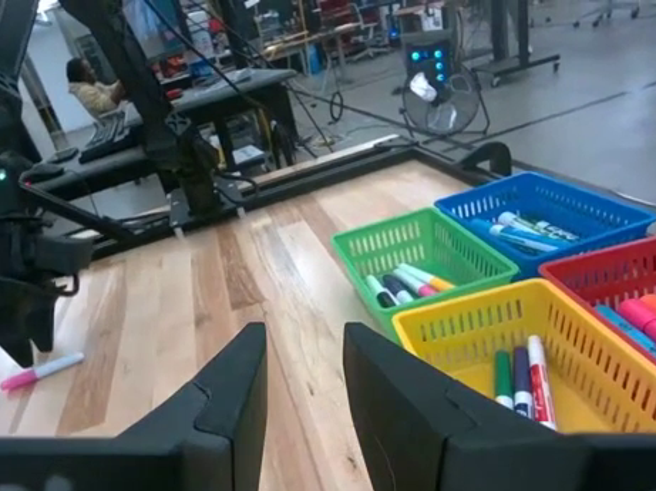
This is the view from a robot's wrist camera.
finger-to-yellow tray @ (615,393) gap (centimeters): 25.8
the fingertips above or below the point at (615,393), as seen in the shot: above
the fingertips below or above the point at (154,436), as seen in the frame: above
